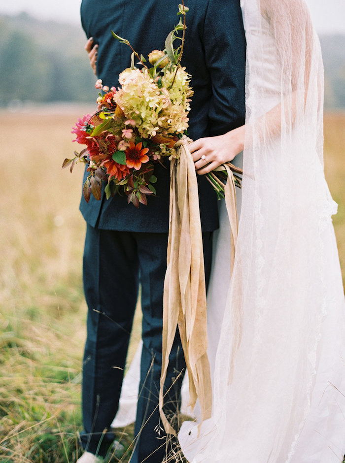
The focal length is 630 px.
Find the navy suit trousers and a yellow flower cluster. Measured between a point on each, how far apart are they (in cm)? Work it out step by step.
Navy suit trousers: at (114, 333), depth ≈ 240.6 cm
Yellow flower cluster: at (155, 101), depth ≈ 180.9 cm
Difference across the image ≈ 78.2 cm
Depth difference = 240.6 - 180.9 = 59.7 cm
Total distance = √(difference across the image² + depth difference²) = √(78.2² + 59.7²) = 98.4 cm
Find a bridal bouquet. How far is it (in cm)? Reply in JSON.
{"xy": [139, 125], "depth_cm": 186.0}
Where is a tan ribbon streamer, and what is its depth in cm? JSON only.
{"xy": [189, 281], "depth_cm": 204.1}
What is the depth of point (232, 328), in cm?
207.3
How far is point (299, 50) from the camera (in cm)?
199.2
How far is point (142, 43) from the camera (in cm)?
207.2
